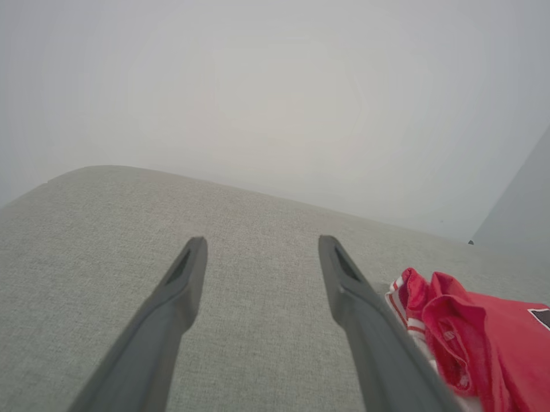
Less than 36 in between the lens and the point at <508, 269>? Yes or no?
yes
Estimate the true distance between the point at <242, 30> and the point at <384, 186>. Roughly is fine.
The distance of the point at <242, 30> from the point at <384, 186> is about 18 in.
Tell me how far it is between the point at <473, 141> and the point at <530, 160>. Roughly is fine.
The vector from the point at <473, 141> to the point at <530, 160> has a length of 5 in.
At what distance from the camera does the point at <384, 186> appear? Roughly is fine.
Along the camera's viewing axis, the point at <384, 186> is 26 in out.
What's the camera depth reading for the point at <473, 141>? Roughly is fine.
From where the picture was taken, the point at <473, 141> is about 24 in away.
